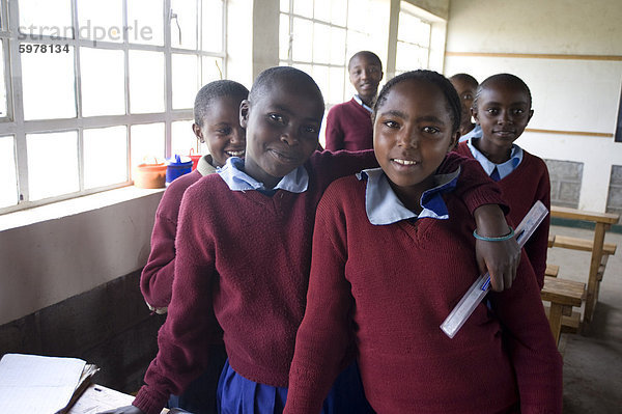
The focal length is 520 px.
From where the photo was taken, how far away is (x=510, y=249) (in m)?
0.90

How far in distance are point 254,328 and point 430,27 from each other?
6.59 meters

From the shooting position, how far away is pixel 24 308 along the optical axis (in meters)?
1.75

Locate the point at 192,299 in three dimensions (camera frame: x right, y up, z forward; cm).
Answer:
(-24, -19, 105)

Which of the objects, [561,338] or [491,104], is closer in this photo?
[491,104]

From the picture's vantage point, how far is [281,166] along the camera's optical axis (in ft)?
3.51

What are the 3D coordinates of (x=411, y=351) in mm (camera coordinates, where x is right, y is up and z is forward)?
(178, -256, 928)

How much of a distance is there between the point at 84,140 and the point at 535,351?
74.4 inches

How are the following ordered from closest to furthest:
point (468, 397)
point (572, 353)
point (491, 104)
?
point (468, 397)
point (491, 104)
point (572, 353)

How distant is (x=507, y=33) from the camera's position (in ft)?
21.8

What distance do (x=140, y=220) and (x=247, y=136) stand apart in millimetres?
1287

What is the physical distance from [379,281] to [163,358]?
1.58ft

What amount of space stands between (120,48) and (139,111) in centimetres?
30

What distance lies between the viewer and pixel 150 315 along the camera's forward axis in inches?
94.2

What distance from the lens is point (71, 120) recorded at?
2.06 metres

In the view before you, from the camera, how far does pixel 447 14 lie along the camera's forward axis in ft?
22.2

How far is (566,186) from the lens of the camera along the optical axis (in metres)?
6.54

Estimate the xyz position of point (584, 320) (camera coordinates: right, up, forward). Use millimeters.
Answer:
(1808, -748, 3461)

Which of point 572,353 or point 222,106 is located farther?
point 572,353

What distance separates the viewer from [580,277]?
453 centimetres

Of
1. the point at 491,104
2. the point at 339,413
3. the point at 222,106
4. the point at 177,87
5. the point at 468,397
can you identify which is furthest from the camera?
the point at 177,87

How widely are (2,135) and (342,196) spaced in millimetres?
1402
